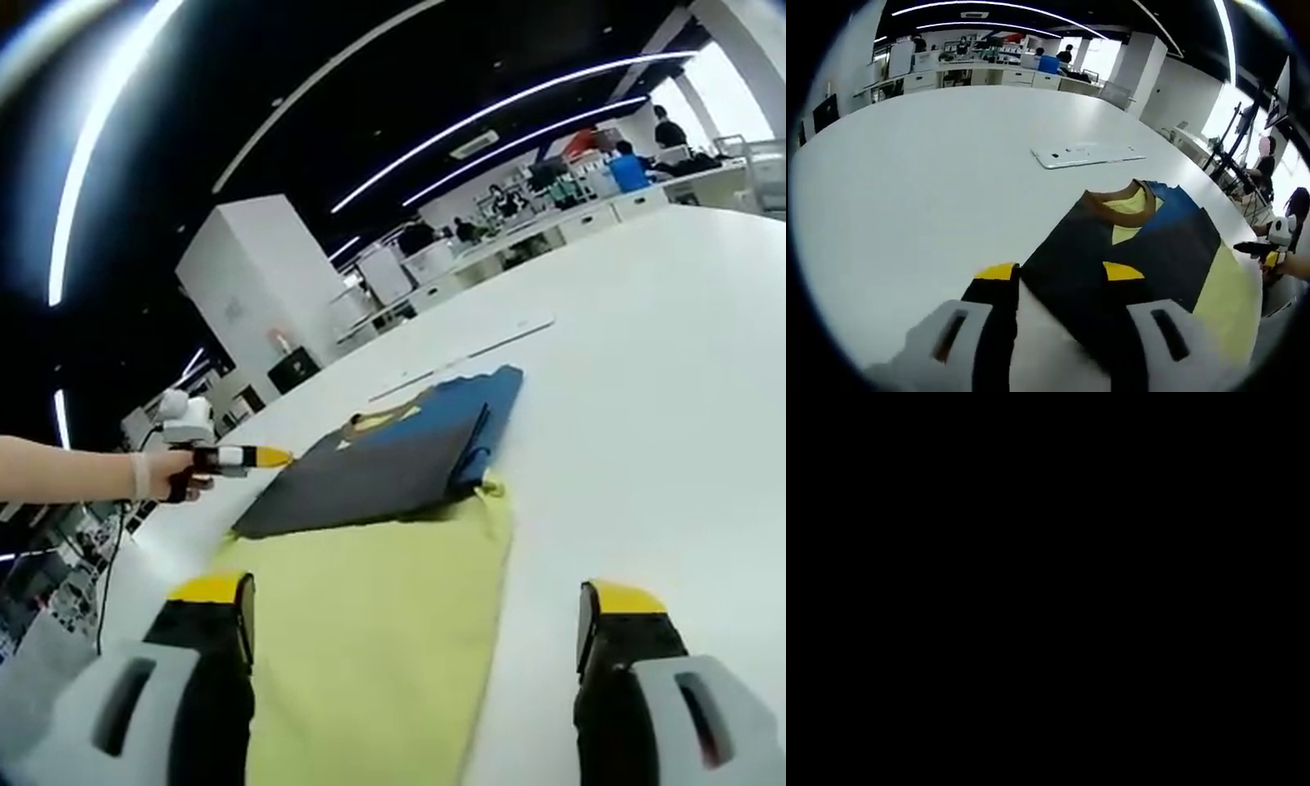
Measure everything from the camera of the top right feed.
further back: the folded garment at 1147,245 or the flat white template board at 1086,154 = the flat white template board
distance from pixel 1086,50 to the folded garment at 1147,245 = 672.1 centimetres
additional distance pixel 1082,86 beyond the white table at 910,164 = 210.7 centimetres
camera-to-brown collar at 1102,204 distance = 19.8 centimetres
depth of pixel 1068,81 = 212.6 centimetres
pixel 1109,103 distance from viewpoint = 90.9 centimetres
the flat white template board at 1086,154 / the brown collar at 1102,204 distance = 12.9 centimetres
